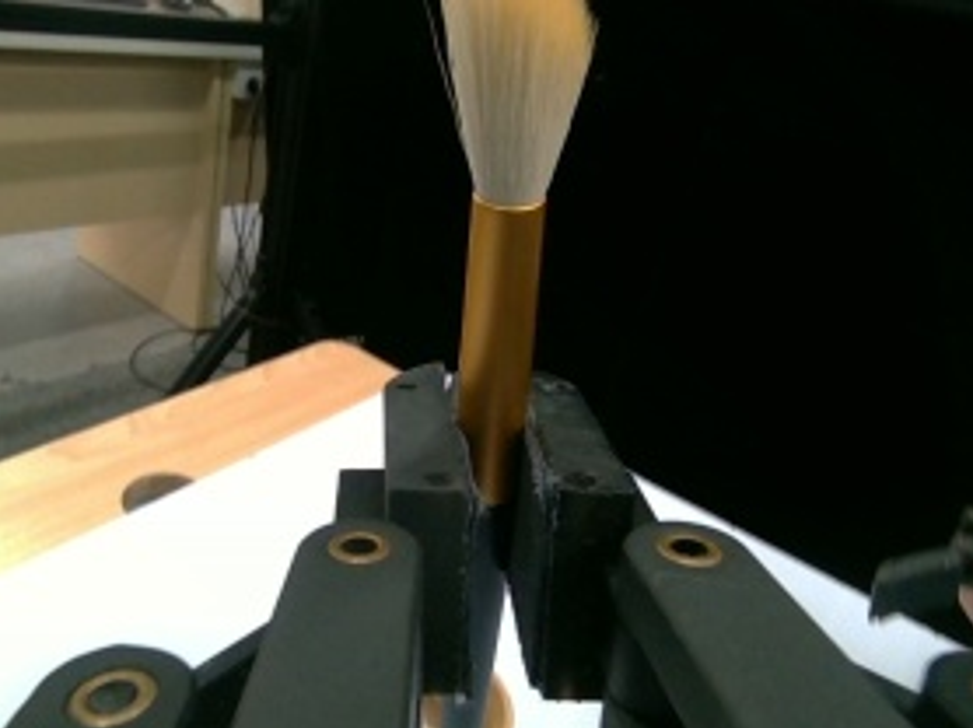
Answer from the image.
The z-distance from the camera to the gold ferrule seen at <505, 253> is 0.087 m.
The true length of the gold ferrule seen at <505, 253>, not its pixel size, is 0.036 m.
